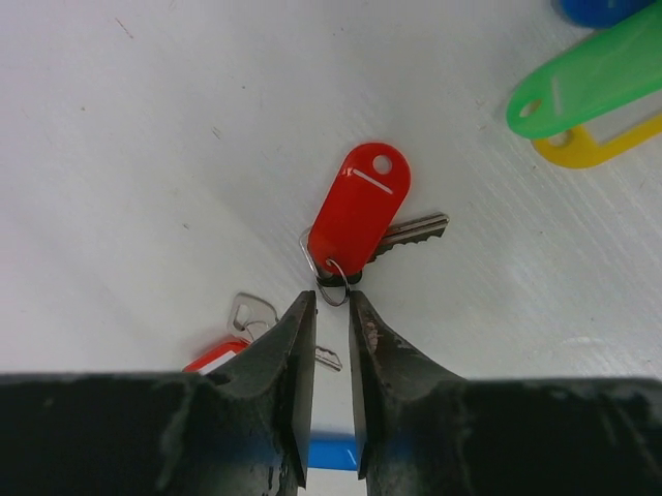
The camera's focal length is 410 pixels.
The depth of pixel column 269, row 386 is 6.7 centimetres.
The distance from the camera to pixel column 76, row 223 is 18.4 centimetres.
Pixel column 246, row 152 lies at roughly 13.9 centimetres from the camera.
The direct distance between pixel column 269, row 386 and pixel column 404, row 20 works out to 9.6 centimetres.
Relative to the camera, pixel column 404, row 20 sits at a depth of 10.5 centimetres.
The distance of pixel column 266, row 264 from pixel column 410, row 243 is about 5.8 centimetres.
